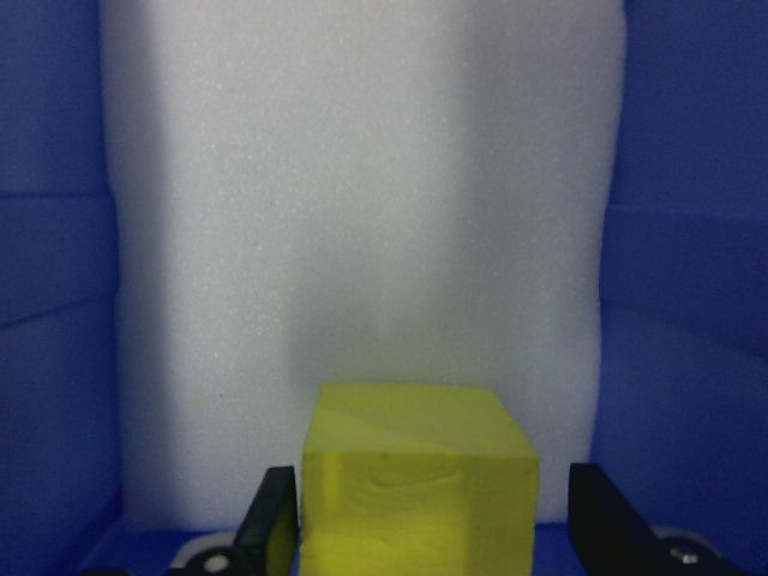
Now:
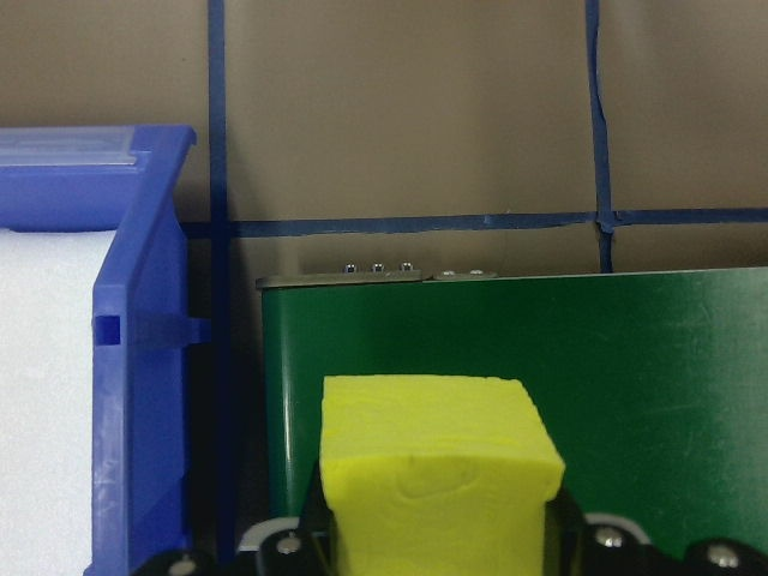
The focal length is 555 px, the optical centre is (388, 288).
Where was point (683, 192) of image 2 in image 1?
out of view
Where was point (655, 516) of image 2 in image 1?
out of view
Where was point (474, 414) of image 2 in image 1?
moved
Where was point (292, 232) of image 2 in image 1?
out of view
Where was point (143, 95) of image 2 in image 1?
out of view
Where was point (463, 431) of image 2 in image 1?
moved
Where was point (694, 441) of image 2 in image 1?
out of view
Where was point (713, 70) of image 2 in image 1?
out of view
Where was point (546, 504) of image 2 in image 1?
on the gripper
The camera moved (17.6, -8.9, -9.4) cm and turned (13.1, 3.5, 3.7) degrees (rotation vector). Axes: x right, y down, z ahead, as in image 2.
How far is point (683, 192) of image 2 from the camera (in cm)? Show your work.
In image 1: out of view, so can't triangulate
Depth by eye ≈ 36.0 cm
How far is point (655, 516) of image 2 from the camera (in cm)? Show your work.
In image 1: out of view, so can't triangulate
Depth by eye ≈ 27.1 cm
